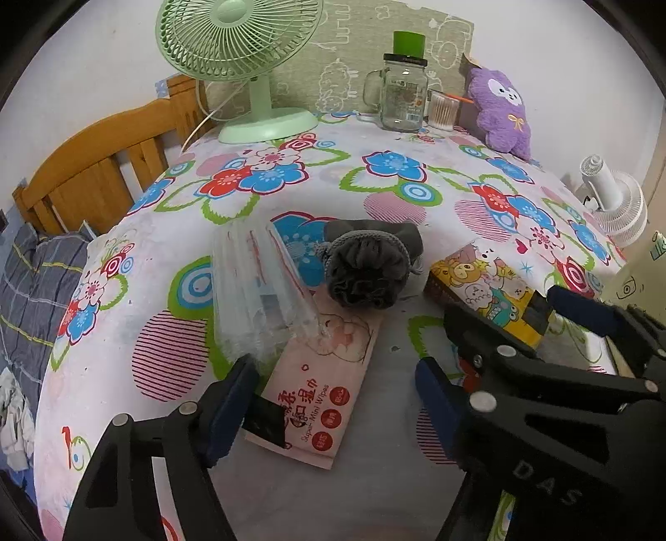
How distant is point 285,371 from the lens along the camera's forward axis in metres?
0.111

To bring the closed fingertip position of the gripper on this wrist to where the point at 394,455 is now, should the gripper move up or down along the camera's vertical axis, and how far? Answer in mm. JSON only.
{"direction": "down", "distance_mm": 39}

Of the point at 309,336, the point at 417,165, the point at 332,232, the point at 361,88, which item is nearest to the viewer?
the point at 309,336

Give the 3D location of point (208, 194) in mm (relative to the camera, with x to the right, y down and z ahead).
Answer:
(-132, -100, 228)

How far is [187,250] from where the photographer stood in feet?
0.576

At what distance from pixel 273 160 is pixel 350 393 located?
275 mm

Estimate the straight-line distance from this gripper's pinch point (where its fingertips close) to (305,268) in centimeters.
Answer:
6.2

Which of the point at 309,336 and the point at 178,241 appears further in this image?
the point at 178,241

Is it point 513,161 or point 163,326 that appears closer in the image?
point 163,326

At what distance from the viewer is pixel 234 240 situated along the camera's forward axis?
0.460 feet

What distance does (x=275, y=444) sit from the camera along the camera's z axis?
0.308 feet

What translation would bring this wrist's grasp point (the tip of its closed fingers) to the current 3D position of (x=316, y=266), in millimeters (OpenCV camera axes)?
(-12, -51, 34)

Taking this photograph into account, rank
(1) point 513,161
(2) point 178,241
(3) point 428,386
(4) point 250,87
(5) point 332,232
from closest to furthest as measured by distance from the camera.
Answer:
(3) point 428,386 → (5) point 332,232 → (2) point 178,241 → (4) point 250,87 → (1) point 513,161

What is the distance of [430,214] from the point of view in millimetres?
204

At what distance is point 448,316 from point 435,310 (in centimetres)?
3.1

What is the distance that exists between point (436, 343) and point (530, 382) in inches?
2.95

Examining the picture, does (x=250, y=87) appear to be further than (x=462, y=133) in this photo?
No

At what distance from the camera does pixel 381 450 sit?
9.7cm

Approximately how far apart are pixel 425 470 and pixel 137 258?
0.251 meters

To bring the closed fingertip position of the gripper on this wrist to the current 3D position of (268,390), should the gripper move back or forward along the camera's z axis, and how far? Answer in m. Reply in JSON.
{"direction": "back", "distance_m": 0.025}

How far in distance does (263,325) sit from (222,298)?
25 mm

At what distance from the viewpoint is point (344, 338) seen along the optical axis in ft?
0.404

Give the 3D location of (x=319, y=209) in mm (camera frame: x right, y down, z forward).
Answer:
(-13, -68, 205)

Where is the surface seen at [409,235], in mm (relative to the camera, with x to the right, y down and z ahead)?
(39, -29, 131)

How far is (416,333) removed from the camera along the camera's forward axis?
0.441 feet

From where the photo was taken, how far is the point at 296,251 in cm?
17.3

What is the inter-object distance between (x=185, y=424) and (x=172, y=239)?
178 millimetres
